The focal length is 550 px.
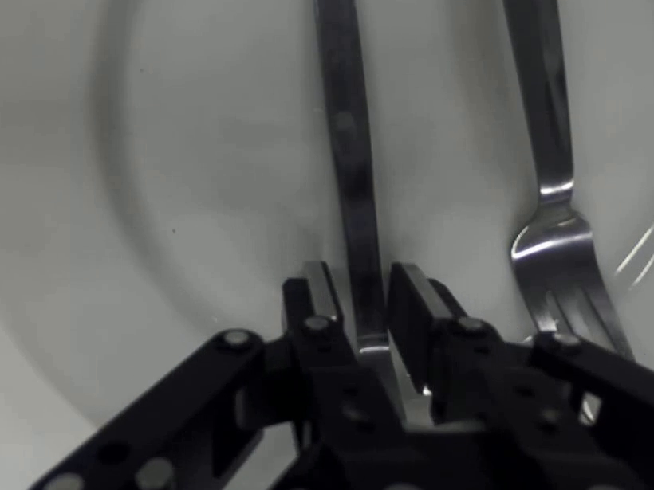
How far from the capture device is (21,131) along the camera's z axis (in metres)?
0.142

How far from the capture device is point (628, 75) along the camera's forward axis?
17.3cm

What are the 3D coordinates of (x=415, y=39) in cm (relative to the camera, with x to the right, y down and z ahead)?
(2.5, -6.0, 16.3)

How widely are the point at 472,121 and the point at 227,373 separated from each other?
10.8cm

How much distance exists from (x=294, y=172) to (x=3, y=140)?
84 millimetres

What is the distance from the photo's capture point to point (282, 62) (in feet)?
0.520

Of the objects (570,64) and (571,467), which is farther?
(570,64)

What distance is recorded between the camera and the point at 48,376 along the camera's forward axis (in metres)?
0.150

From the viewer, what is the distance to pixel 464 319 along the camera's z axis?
0.133 meters

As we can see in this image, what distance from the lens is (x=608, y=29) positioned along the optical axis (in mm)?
169

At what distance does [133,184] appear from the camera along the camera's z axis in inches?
6.25

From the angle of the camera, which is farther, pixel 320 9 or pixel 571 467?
pixel 320 9

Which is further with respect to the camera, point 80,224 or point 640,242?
point 640,242

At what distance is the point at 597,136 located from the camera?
0.175 meters

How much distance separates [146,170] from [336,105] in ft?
0.197

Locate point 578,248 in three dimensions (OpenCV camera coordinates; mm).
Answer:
(76, 1, 180)

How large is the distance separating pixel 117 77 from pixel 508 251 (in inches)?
5.13

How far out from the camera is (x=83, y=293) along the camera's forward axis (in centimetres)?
15.4

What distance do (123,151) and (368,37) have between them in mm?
80

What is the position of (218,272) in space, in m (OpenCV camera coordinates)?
(-0.034, 0.009, 0.169)

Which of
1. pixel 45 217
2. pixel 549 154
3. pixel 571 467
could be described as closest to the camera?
pixel 571 467

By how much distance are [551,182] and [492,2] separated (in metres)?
0.055

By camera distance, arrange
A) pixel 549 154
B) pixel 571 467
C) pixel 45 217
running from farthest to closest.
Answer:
pixel 549 154, pixel 45 217, pixel 571 467
